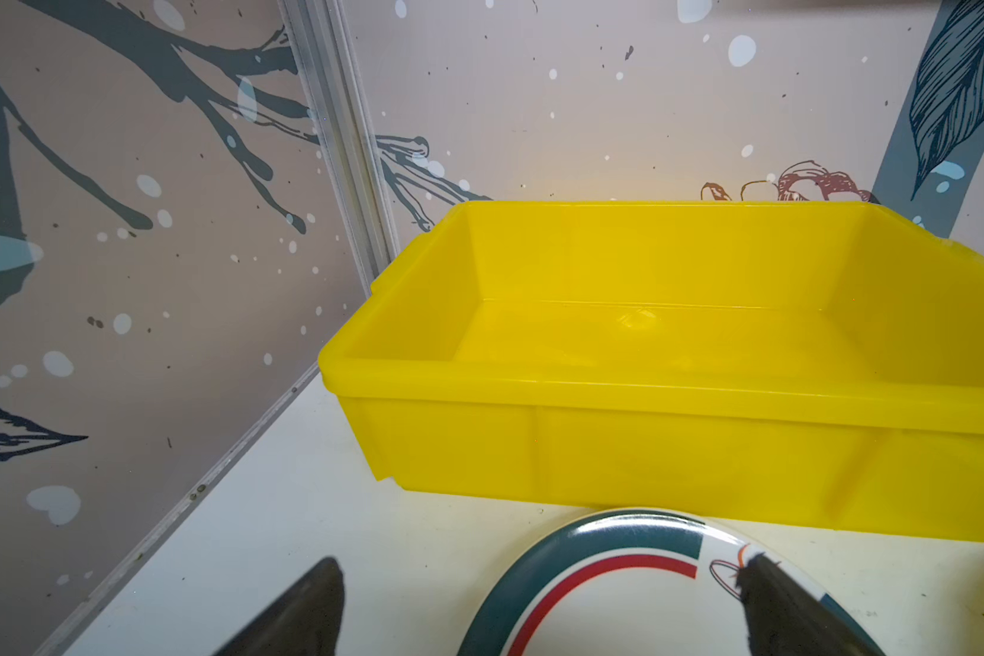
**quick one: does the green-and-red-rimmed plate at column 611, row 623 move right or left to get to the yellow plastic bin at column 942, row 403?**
Right

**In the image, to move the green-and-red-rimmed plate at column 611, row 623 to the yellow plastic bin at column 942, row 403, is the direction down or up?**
Up

